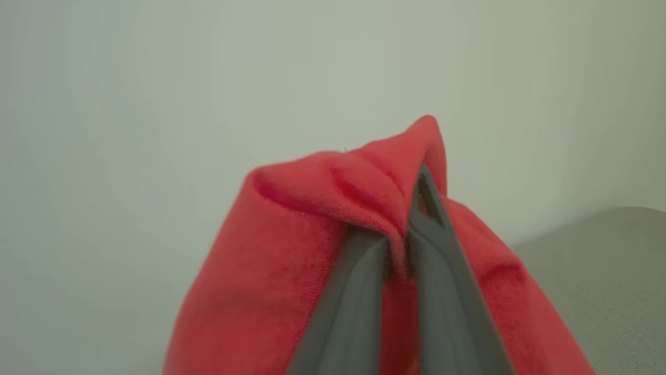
### What is the distance between the camera and the spot at column 115, row 67?
39.0 cm.

### What is the distance between the camera and the spot at column 290, row 87?
44.1 cm.

### What is the distance between the camera and the spot at column 82, row 353?
54.4 cm.

### What is the distance between the camera and the spot at column 79, row 173?
43.4 cm.

### What is the distance between the camera and the spot at column 341, row 134?
48.2 cm.

### What is the distance between the camera and the spot at column 287, row 108?
45.2 cm.

### What's the distance to the spot at column 51, row 104 from the camera position?
39.4 cm.

### Any idea how far the spot at column 115, row 67 is from the spot at column 79, row 173?
12.9 cm.

